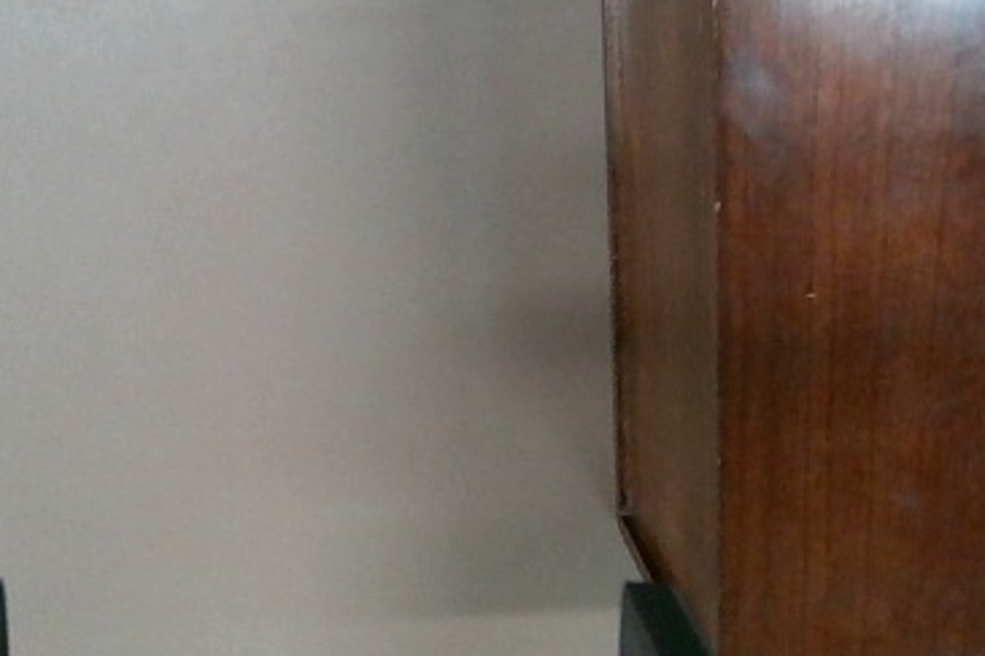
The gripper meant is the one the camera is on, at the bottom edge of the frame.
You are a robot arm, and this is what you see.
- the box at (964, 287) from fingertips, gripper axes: 10 inches to the right; 1 inch up; 10 inches forward
